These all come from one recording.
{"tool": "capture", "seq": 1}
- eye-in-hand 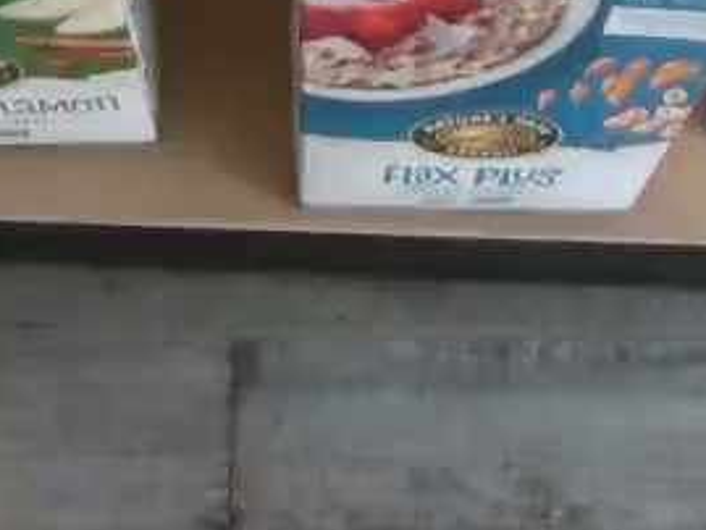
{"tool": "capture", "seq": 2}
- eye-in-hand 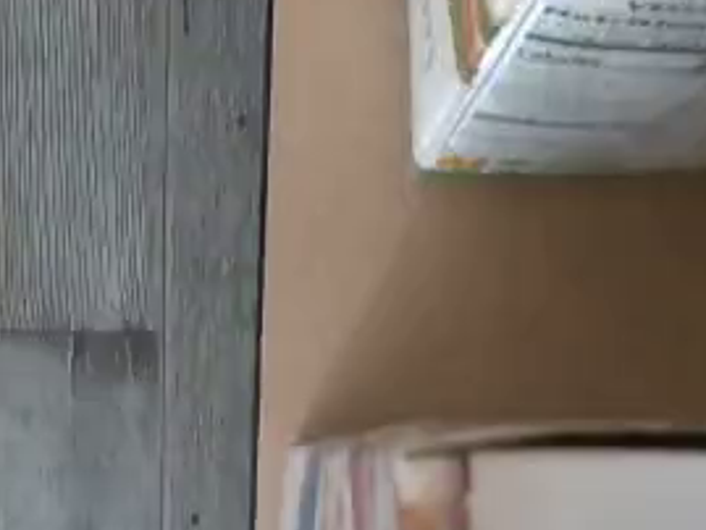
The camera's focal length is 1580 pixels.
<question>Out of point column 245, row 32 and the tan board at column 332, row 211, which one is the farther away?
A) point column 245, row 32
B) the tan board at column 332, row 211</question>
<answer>A</answer>
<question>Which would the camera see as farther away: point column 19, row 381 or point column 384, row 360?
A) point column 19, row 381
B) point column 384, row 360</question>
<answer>A</answer>
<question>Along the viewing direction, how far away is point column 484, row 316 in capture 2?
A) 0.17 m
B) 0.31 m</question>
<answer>B</answer>
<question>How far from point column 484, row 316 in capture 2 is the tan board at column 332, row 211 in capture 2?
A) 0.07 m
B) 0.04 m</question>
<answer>B</answer>
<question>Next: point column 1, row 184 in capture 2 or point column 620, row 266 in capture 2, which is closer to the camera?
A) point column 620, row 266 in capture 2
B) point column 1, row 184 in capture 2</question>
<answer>A</answer>
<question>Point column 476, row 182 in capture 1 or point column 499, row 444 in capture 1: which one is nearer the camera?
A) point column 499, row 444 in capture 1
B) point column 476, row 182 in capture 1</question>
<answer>B</answer>
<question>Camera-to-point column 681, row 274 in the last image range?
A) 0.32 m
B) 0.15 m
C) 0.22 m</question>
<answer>A</answer>
